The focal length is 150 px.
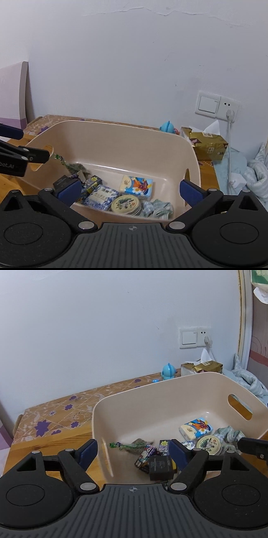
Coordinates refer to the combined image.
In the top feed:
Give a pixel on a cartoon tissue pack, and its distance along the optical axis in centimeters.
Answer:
(137, 184), 30.4 centimeters

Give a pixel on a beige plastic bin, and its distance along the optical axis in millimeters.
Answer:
[113,134], 339 millimeters

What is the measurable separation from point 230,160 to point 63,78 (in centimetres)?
74.5

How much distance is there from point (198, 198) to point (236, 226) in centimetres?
5.1

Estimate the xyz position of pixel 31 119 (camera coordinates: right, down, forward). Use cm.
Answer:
(-59.0, -9.3, 74.2)

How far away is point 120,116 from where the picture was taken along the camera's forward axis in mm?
624

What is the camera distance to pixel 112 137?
34.2 centimetres

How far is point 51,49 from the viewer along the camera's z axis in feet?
1.768

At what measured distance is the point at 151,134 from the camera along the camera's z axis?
1.049 feet

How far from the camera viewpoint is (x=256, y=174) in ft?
1.366

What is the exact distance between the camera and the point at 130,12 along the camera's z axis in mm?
428

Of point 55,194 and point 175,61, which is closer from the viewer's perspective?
point 55,194

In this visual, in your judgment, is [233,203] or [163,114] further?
[163,114]

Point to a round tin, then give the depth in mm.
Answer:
[126, 203], 254 mm

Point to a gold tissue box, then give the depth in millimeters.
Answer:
(206, 145), 403 millimeters

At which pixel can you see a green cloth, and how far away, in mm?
(157,208), 247 mm

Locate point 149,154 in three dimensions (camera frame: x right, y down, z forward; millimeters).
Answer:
(35, 45, 338)

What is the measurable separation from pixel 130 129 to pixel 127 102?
0.288m

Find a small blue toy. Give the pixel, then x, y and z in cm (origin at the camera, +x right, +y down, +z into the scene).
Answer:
(166,125), at (10.6, -2.7, 48.8)

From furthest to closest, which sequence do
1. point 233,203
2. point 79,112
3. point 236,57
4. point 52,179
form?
point 79,112 > point 236,57 > point 52,179 > point 233,203

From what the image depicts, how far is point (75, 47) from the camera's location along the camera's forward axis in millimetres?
522

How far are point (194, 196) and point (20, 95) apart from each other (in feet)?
2.688

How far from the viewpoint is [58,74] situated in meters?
0.592
